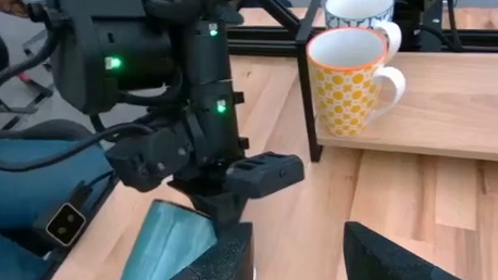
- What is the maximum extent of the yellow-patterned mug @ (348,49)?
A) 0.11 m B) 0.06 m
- A
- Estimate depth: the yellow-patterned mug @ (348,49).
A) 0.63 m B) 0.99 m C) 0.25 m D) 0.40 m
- D
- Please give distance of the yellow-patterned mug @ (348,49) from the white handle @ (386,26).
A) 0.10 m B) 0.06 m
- B
